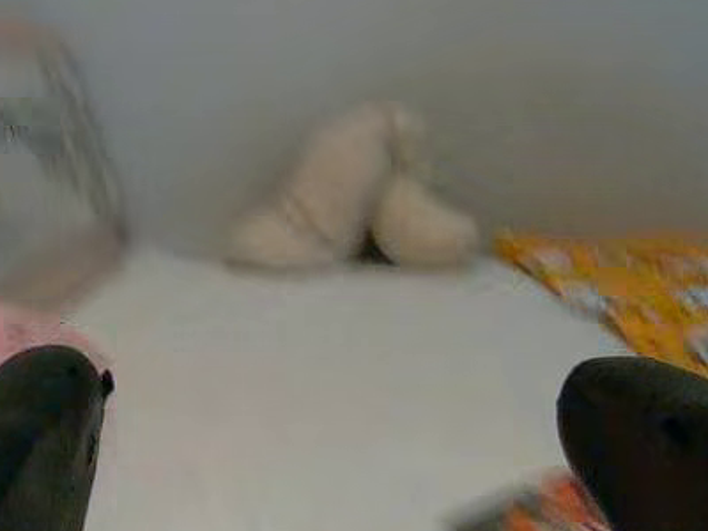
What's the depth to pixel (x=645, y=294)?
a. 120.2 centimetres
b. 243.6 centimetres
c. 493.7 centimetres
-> a.
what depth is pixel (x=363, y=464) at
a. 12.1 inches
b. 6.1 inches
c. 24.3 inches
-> c.
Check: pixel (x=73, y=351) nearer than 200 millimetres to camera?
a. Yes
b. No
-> a.
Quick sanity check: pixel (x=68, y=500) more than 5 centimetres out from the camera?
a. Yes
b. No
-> a.
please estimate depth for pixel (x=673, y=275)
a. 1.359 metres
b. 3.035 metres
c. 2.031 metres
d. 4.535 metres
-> a.
